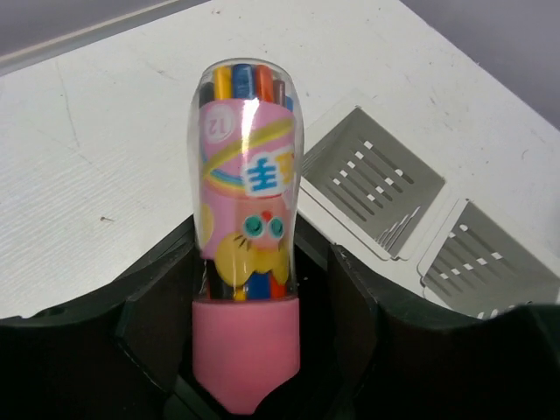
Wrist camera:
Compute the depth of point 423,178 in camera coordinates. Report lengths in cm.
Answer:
Somewhere near 22.7 cm.
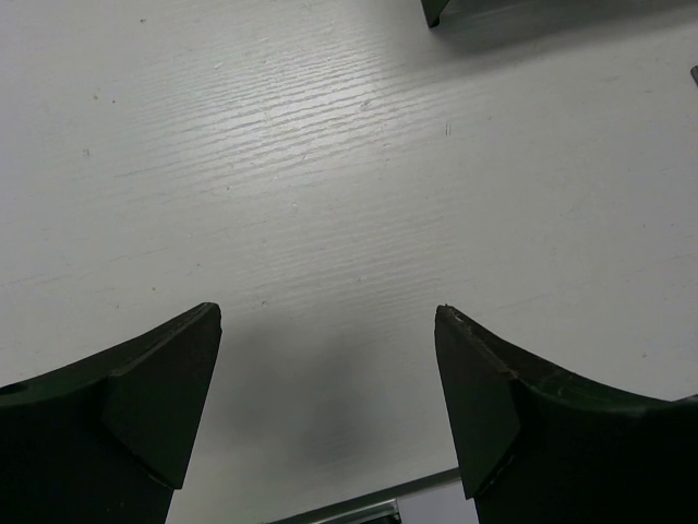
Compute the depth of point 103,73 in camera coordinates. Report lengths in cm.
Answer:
Somewhere near 22.3 cm.
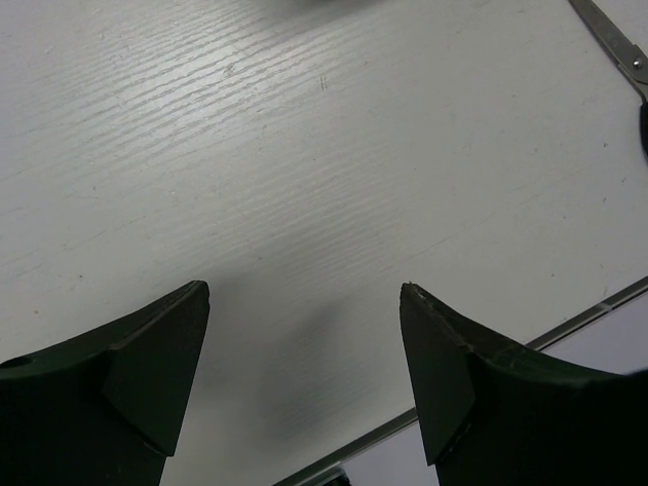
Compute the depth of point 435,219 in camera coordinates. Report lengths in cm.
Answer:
Somewhere near 24.1 cm.
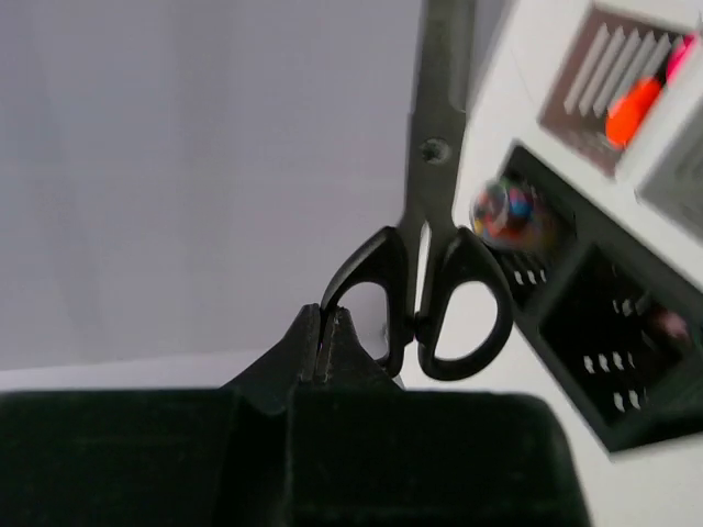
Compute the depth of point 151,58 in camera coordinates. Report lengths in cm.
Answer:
Somewhere near 47.9 cm.
